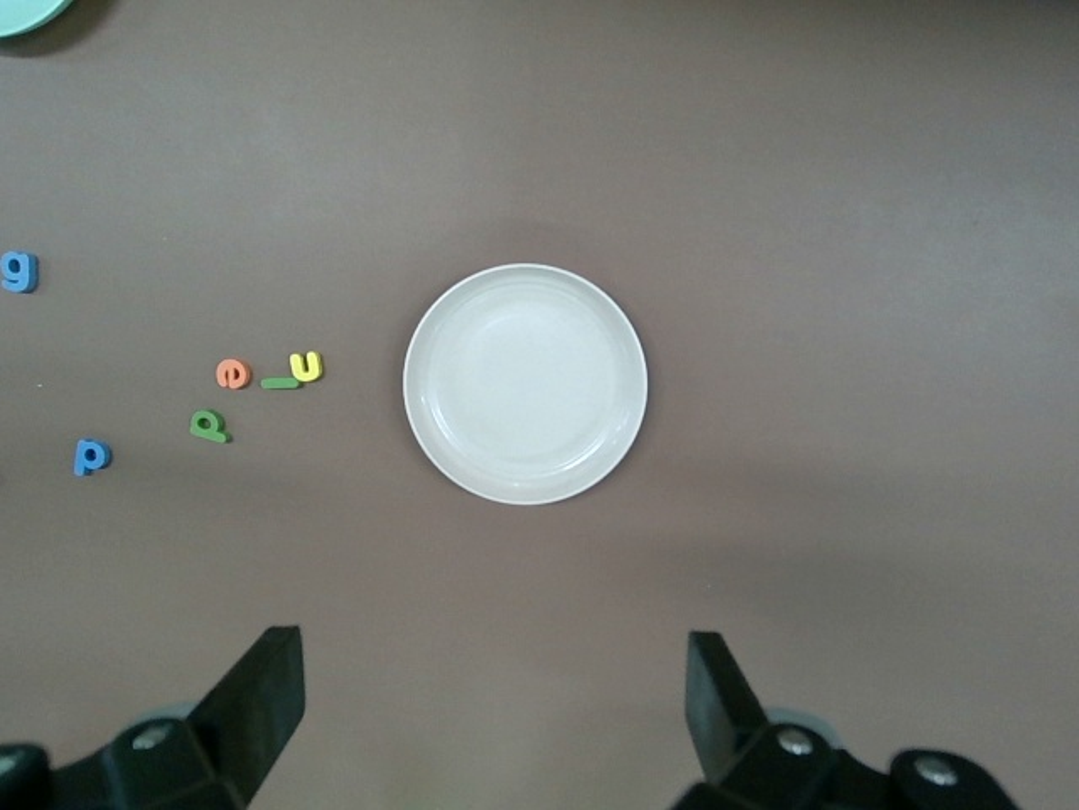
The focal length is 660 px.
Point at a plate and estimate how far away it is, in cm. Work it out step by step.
Position in the image: (526, 372)
Edges: (403, 383), (646, 383)
Size in pixels = 646 - 403 = 243 px
Real size ~ 19.9 cm
Depth = focal length * real size / size in pixels = 660 * 19.9 / 243 = 54.0 cm
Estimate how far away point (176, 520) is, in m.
0.586
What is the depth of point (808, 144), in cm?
51.9
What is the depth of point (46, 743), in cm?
62.9
